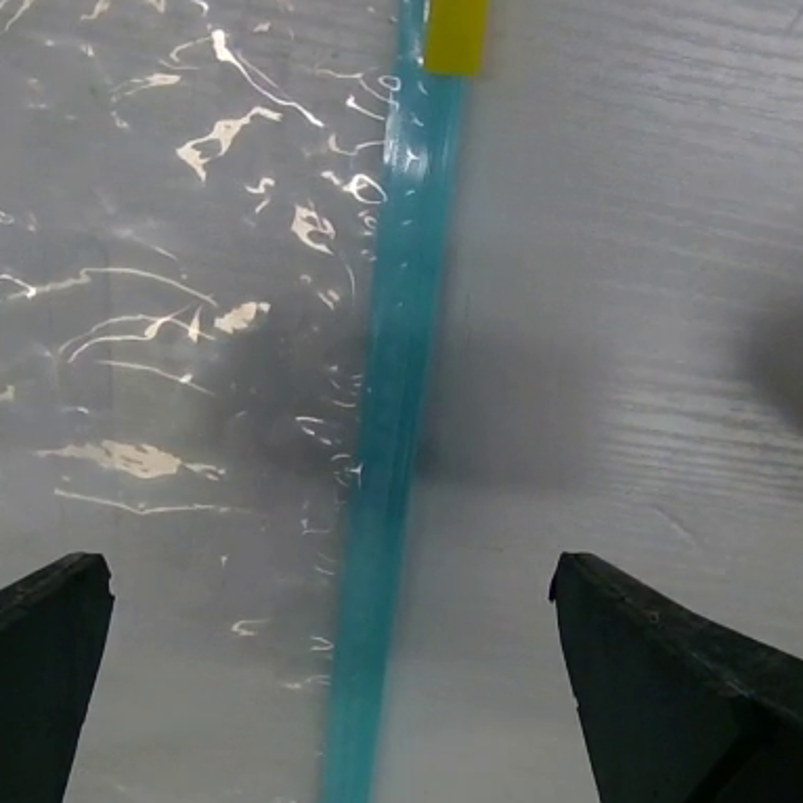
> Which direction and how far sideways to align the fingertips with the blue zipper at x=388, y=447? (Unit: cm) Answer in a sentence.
Taken left-right from the claw, the blue zipper at x=388, y=447 is located 1.2 centimetres to the right.
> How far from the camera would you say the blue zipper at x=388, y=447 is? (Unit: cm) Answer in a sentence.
From the viewpoint of this photo, the blue zipper at x=388, y=447 is 17.7 centimetres away.
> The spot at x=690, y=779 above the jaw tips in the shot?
No.
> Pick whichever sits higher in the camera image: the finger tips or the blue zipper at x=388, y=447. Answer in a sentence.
In the camera image, the blue zipper at x=388, y=447 appears higher than the finger tips.
